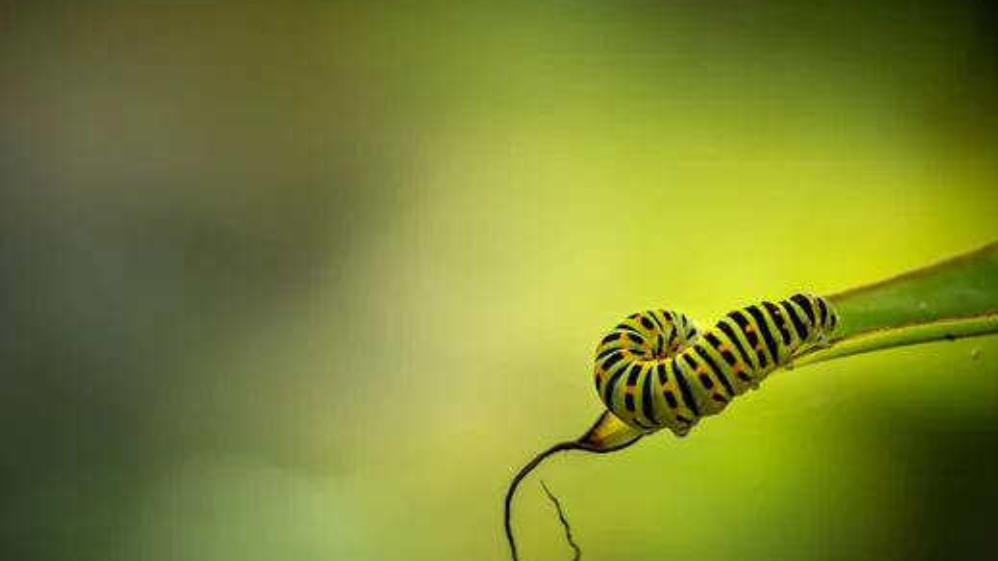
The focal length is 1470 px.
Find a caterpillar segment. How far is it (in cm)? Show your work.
Position in the image: (700, 360)
Endpoints: (598, 392), (837, 316)
Span in the image = sqrt((837 - 598)^2 + (392 - 316)^2) = 251 px
Real span: about 2.7 cm
Distance from the camera = focal length * real span / span in the image = 1470 * 2.7 / 251 = 15.8 cm
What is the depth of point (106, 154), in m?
0.165
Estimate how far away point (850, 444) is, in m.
0.169
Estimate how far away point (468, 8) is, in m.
0.170
